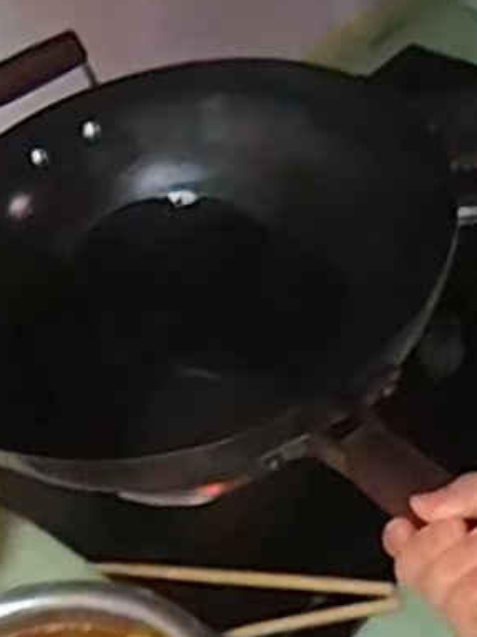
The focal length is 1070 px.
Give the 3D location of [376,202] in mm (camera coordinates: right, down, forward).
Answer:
(89, -74, 684)

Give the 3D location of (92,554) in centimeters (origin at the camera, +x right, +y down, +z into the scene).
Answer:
(-11.4, 18.4, 83.2)

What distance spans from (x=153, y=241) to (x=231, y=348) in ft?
0.288

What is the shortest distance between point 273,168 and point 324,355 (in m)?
0.127

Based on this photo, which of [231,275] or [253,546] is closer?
[231,275]

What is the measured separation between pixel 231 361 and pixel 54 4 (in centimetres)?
46.8

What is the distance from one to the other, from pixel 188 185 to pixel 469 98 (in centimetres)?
66.1

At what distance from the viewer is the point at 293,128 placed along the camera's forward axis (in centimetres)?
68.2

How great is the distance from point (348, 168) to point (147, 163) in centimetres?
13.2

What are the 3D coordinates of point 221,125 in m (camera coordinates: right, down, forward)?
(-0.010, -0.122, 0.693)

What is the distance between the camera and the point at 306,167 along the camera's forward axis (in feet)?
2.260

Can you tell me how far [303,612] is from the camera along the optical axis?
76.8 cm

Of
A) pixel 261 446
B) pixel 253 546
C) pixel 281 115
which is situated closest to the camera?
pixel 261 446

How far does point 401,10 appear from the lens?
1.461m

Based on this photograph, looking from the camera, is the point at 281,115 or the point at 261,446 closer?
the point at 261,446

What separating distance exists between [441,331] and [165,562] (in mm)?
295

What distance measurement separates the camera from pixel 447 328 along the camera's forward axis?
2.896ft

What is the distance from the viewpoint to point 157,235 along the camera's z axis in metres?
0.724

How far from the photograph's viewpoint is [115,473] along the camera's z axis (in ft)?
1.805

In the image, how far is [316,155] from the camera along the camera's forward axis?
68.4cm

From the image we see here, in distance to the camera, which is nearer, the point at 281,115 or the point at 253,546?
the point at 281,115

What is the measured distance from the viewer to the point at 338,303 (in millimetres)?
710

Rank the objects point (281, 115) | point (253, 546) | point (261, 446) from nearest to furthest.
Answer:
point (261, 446) < point (281, 115) < point (253, 546)
